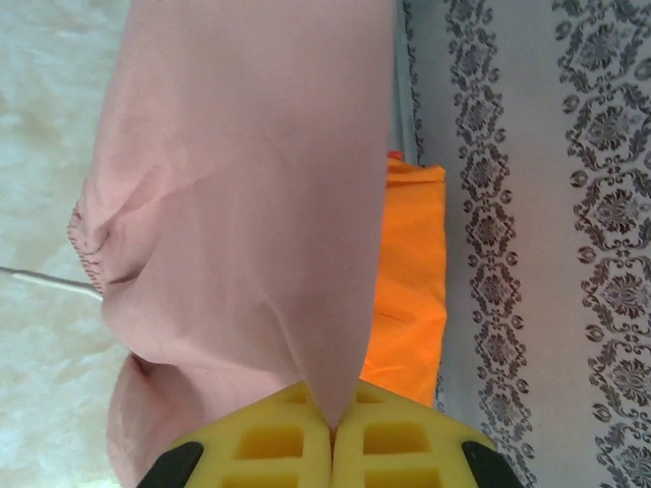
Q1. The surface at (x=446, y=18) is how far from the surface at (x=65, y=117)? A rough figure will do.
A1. 40 cm

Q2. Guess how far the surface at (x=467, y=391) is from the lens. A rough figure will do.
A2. 44 cm

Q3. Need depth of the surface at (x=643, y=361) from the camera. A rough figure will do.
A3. 26 cm

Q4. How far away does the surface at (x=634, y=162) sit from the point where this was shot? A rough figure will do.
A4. 26 cm

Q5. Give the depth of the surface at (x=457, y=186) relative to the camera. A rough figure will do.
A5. 44 cm

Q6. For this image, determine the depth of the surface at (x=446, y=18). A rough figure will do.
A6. 44 cm

